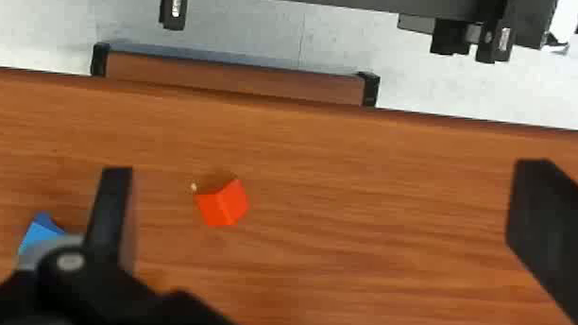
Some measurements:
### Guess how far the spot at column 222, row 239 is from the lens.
23.3 inches

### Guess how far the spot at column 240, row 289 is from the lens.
23.9 inches

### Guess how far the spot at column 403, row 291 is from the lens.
24.9 inches

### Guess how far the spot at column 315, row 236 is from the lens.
23.8 inches

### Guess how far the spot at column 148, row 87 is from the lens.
21.6 inches

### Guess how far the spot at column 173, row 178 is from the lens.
22.5 inches

